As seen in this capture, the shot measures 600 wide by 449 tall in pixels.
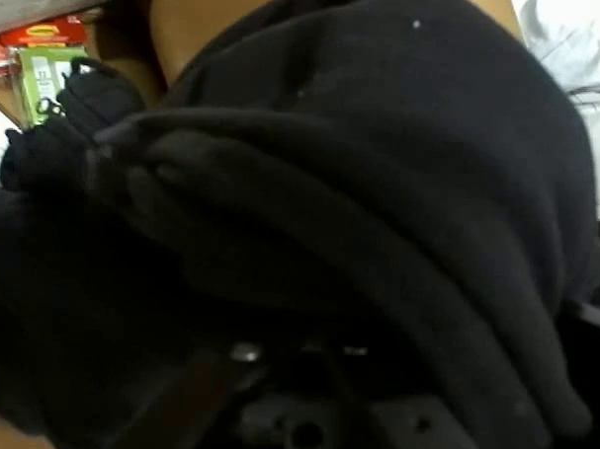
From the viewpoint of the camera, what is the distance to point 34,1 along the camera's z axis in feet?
2.70

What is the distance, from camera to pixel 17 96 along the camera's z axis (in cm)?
89.0

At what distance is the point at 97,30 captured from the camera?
932 mm

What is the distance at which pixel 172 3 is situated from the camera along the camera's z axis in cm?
83.1

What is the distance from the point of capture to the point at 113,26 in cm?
93.9
